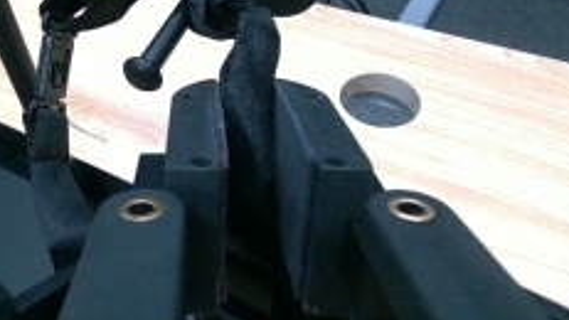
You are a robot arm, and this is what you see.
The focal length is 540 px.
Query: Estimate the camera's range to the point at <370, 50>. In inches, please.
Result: The depth is 15.2 inches.
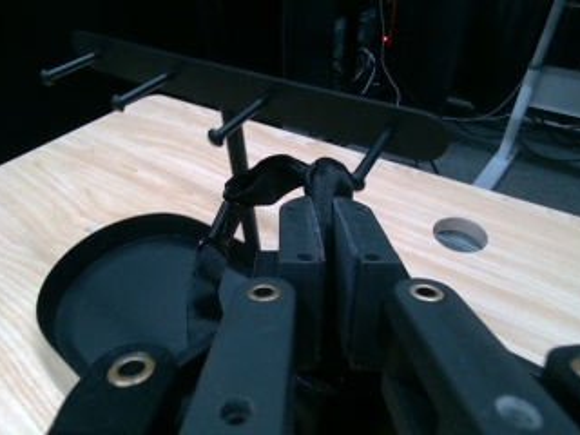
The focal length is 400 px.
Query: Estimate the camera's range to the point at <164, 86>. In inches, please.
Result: The depth is 9.3 inches.
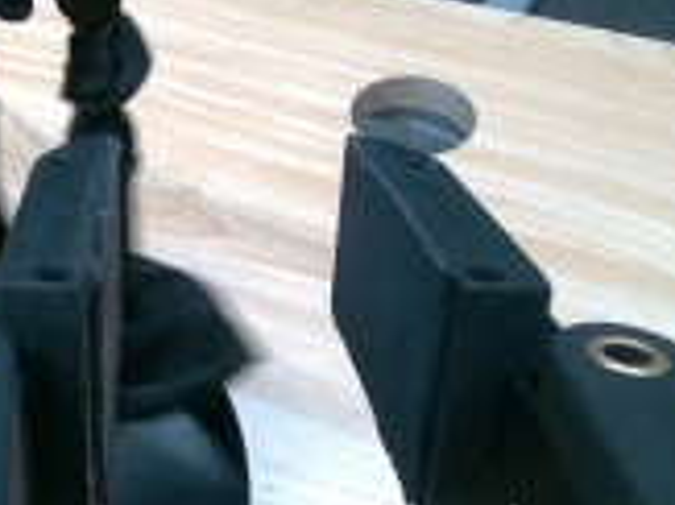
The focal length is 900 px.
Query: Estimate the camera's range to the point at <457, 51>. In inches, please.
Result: The depth is 16.0 inches.
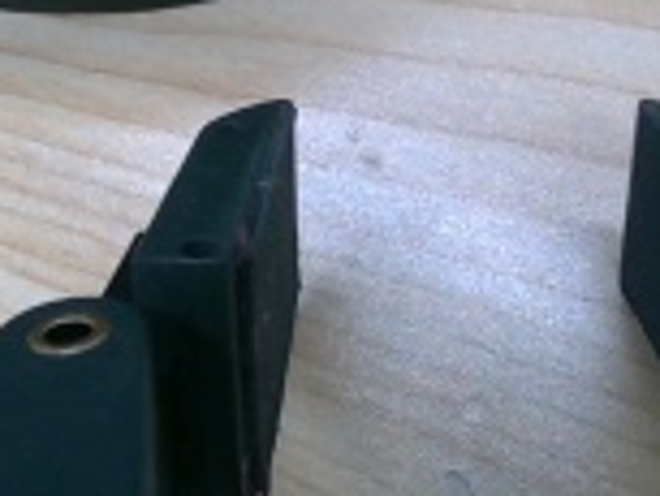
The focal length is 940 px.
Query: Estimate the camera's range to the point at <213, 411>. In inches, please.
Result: The depth is 2.9 inches.
